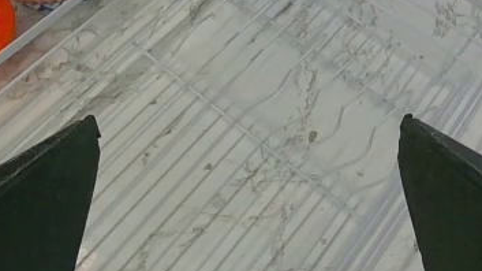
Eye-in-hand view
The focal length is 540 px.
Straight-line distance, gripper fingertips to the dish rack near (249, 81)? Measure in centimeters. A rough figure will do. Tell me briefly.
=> About 38 centimetres.
